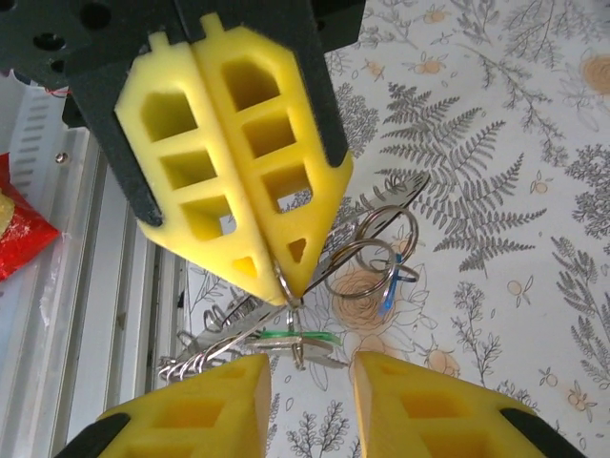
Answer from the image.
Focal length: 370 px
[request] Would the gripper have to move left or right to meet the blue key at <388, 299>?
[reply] right
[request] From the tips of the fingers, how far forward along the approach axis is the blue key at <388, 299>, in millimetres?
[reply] 116mm
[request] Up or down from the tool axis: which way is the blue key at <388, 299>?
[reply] down
